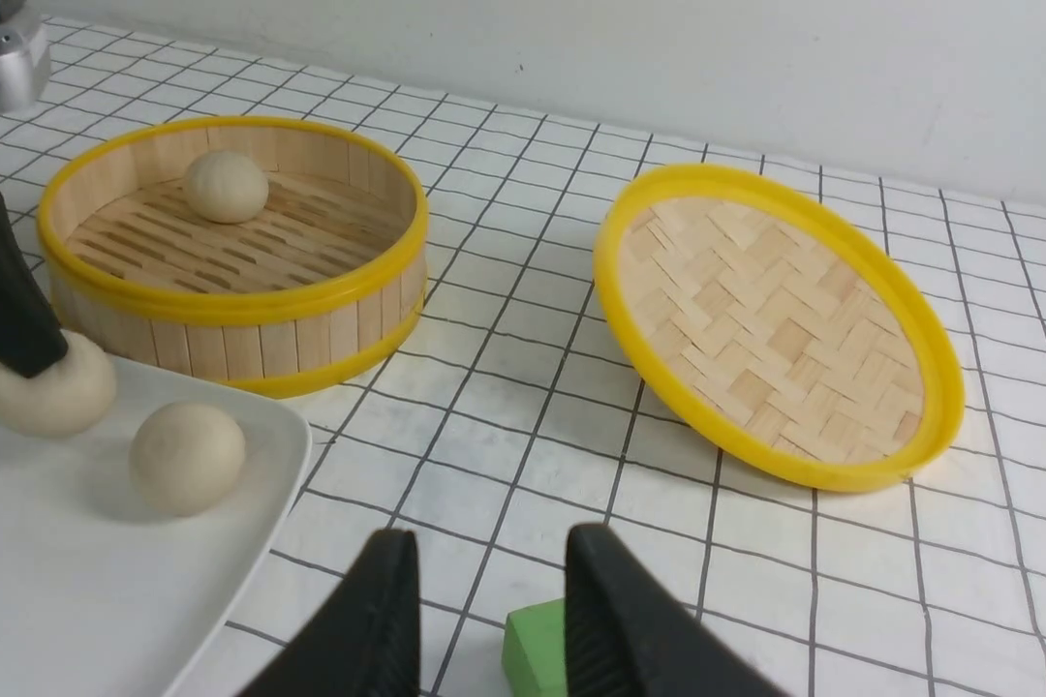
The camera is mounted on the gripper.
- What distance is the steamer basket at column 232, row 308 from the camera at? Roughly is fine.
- 44 cm
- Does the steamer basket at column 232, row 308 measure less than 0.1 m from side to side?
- No
